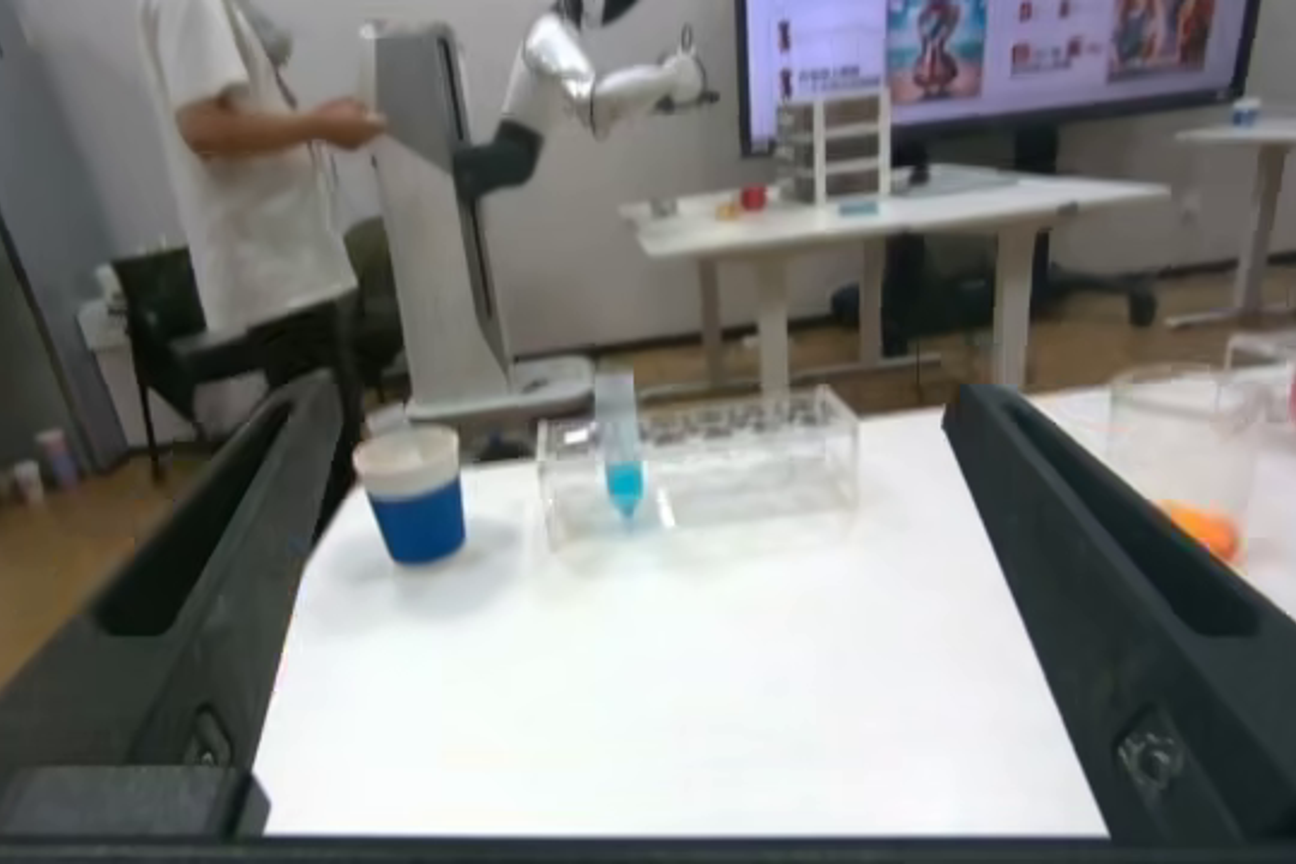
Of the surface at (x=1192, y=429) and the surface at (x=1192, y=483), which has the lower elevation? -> The surface at (x=1192, y=483)
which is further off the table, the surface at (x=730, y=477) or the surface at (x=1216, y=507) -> The surface at (x=1216, y=507)
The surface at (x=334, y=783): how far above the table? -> 0mm
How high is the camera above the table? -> 297mm
